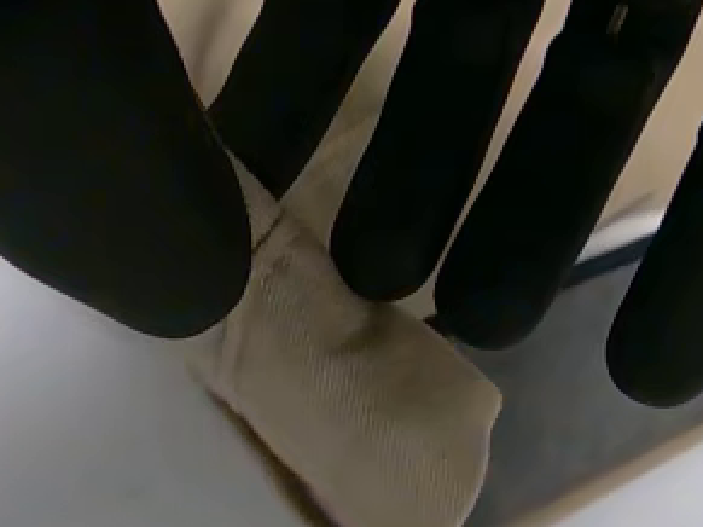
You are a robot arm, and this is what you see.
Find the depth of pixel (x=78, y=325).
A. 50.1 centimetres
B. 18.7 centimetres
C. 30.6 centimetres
B
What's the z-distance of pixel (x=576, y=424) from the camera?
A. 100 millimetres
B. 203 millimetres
B
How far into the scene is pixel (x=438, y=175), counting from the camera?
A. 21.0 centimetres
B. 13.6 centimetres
B
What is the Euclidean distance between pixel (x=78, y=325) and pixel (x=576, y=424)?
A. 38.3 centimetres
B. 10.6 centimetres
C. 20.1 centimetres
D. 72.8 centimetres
B
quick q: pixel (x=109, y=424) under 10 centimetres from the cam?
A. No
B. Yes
A
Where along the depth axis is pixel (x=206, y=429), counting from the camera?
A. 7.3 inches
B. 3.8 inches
A
